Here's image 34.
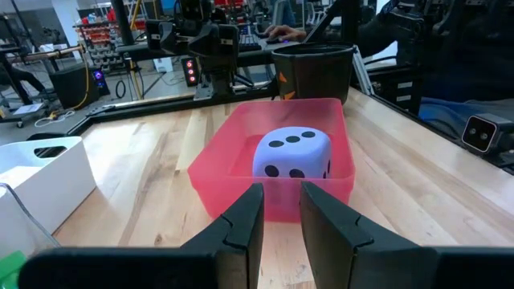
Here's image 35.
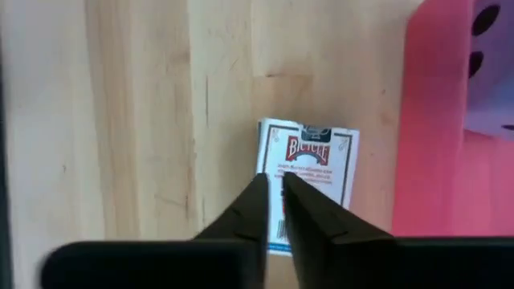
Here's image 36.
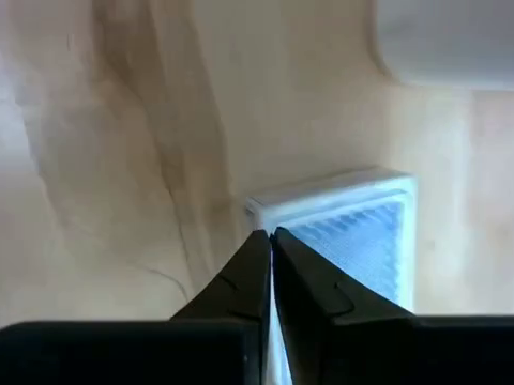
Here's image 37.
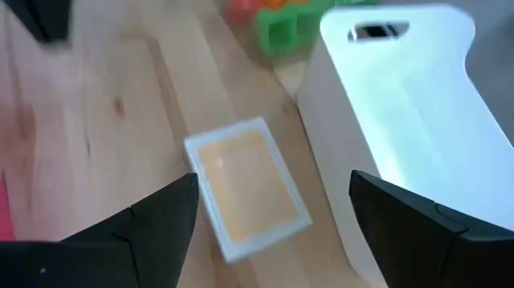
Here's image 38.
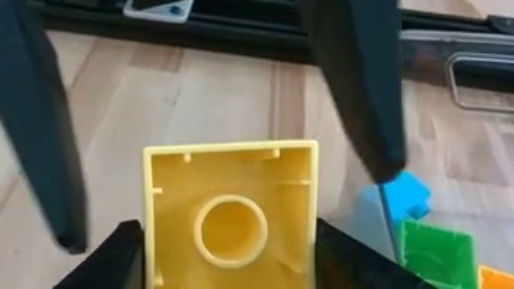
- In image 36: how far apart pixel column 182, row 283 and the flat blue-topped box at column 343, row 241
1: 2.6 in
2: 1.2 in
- 1
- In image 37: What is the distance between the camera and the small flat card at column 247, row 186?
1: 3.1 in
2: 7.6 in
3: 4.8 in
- 2
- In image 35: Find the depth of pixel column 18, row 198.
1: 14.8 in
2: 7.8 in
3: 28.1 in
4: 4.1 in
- 2
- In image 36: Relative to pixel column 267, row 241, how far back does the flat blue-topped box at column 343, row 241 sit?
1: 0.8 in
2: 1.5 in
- 2
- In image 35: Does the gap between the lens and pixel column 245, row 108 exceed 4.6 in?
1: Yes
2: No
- 1
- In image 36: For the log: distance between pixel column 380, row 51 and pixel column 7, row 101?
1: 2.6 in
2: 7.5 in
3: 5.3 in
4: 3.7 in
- 3
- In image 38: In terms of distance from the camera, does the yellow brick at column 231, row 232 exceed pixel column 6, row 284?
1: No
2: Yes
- 1
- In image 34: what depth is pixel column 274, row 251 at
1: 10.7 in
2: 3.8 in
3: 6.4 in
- 1
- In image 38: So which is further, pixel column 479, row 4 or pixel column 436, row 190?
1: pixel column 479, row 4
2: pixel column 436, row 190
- 1
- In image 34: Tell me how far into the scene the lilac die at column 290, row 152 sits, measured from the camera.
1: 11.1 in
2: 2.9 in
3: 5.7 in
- 1
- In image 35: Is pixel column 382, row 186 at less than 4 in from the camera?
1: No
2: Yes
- 1
